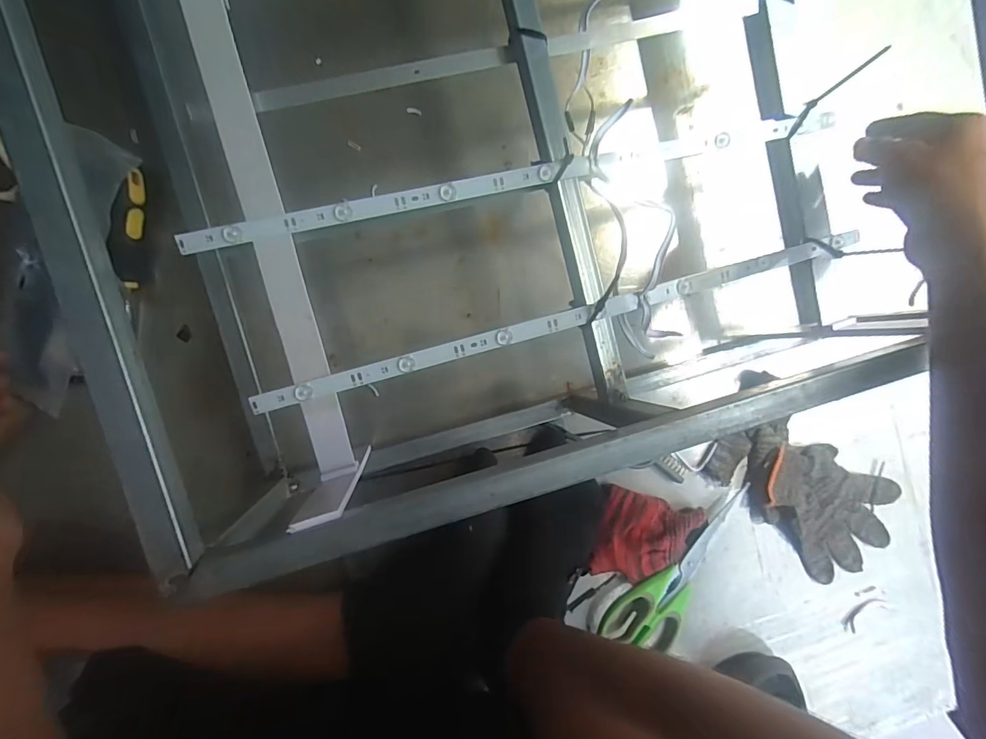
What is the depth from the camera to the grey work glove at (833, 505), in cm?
53.3
